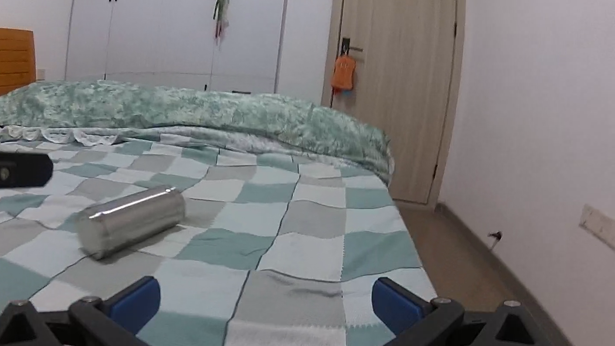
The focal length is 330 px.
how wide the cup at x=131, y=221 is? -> About 6.0 centimetres, judging by the image.
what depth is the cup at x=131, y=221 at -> Roughly 37.1 centimetres from the viewpoint.
